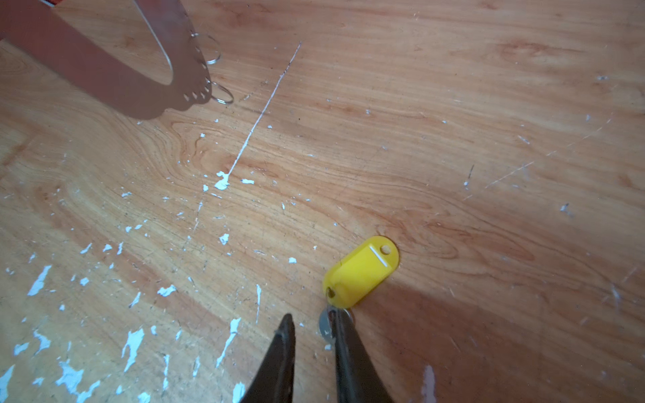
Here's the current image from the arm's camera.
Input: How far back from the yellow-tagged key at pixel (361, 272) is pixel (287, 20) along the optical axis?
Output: 14.9 cm.
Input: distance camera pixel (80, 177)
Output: 20.4 cm.
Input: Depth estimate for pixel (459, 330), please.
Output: 11.3 cm.
